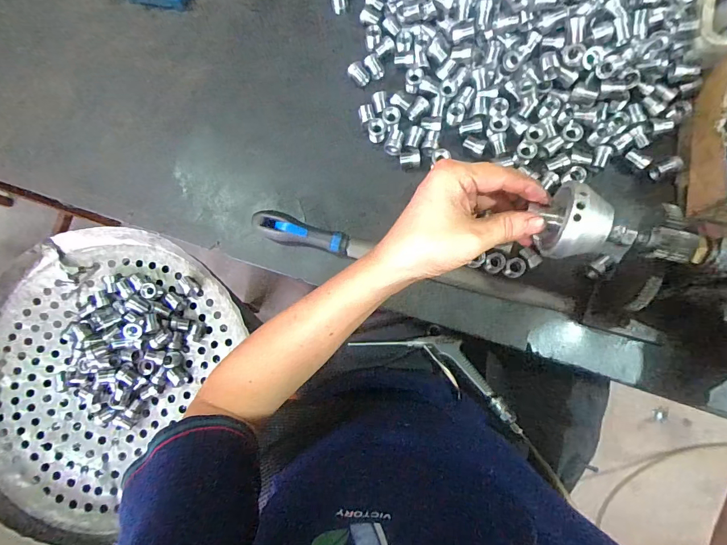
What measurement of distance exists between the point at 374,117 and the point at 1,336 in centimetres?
55.9

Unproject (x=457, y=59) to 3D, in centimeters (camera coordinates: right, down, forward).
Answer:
(10.5, -24.3, 46.8)

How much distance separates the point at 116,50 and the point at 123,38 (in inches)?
0.80

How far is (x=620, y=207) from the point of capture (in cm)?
46.6

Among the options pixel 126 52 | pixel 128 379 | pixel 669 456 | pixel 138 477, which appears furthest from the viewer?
pixel 669 456

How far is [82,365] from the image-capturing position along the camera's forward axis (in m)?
0.487

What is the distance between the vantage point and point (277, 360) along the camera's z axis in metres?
0.311

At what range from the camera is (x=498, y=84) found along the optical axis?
18.29 inches

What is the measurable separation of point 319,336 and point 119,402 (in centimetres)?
34.2

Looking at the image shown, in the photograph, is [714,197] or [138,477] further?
[714,197]

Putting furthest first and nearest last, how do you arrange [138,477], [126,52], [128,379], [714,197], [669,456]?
1. [669,456]
2. [126,52]
3. [128,379]
4. [714,197]
5. [138,477]

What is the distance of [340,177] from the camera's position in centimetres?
47.3

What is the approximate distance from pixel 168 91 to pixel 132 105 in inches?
2.08

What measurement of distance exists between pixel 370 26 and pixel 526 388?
1.660 ft

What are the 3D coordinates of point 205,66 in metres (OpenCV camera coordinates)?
(-0.211, -0.271, 0.515)

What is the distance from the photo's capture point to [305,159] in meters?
0.484

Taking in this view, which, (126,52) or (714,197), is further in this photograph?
(126,52)

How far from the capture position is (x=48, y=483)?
18.24 inches

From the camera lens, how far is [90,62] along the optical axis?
1.733ft

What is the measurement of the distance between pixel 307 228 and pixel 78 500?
447 millimetres

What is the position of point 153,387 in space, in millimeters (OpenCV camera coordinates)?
(-269, 147, 479)

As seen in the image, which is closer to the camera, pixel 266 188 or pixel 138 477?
pixel 138 477

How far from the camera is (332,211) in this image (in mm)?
469
